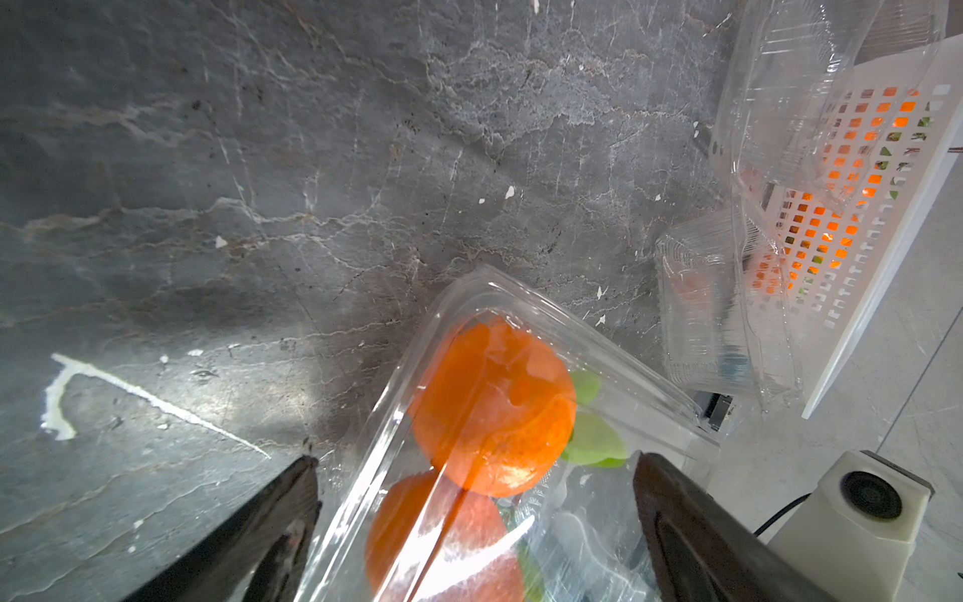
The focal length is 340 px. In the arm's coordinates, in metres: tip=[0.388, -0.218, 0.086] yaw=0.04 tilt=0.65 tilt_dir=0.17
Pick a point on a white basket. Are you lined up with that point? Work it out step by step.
White basket: pixel (844, 252)
Going straight down, the gripper lands at: (383, 360)
Gap right in the picture ≈ 0.404 m
Gap up in the picture ≈ -0.007 m, ignoring height (the point only appears above the landing spot because of the viewpoint)
Picture right, in the arm's axes = (cos(yaw), sin(yaw)) = (cos(0.04), sin(0.04)) = (0.999, 0.040)
Picture up, in the arm's axes = (-sin(yaw), cos(yaw)) = (-0.040, 0.999)
Move = gap right × picture right + gap up × picture up = 0.404 × (0.999, 0.040) + (-0.007) × (-0.040, 0.999) = (0.404, 0.009) m
New position = tip + move = (0.388, -0.218) + (0.404, 0.009) = (0.792, -0.209) m
Length of the move = √(0.404² + 0.009²) = 0.404 m
Lined up (within 0.02 m)? 0.404 ≥ 0.02, so no
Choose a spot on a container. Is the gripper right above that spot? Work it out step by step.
Container: pixel (446, 471)
Going straight down, the gripper lands at: (383, 360)
Gap right in the picture ≈ 0.006 m
Gap up in the picture ≈ -0.028 m
Picture right, in the arm's axes = (cos(yaw), sin(yaw)) = (cos(0.04), sin(0.04)) = (0.999, 0.040)
Picture up, in the arm's axes = (-sin(yaw), cos(yaw)) = (-0.040, 0.999)
Move = gap right × picture right + gap up × picture up = 0.006 × (0.999, 0.040) + (-0.028) × (-0.040, 0.999) = (0.007, -0.028) m
New position = tip + move = (0.388, -0.218) + (0.007, -0.028) = (0.395, -0.246) m
Length of the move = √(0.007² + (-0.028)²) = 0.029 m
Lined up (within 0.02 m)? 0.029 ≥ 0.02, so no
